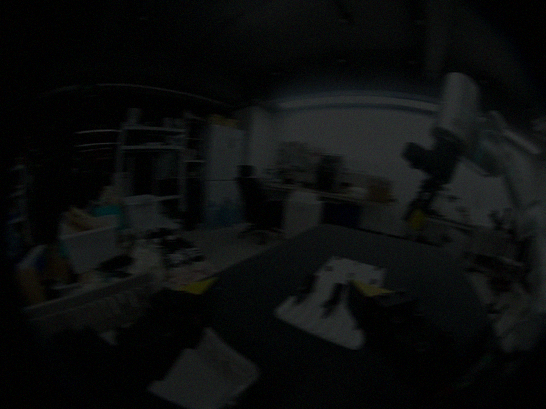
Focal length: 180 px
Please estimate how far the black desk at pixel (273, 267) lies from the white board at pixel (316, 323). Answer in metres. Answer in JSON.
{"result_m": 0.22}
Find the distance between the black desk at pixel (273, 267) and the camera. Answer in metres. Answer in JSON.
{"result_m": 0.45}
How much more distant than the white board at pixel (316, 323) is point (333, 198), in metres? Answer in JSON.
{"result_m": 2.52}
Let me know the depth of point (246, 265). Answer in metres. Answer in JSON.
{"result_m": 0.45}
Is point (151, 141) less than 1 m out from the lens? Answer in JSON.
{"result": false}
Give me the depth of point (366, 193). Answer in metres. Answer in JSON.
{"result_m": 2.52}
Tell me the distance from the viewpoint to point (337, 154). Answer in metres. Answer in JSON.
{"result_m": 3.02}
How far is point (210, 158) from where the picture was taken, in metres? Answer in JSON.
{"result_m": 3.01}
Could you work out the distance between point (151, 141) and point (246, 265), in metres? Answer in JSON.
{"result_m": 3.03}
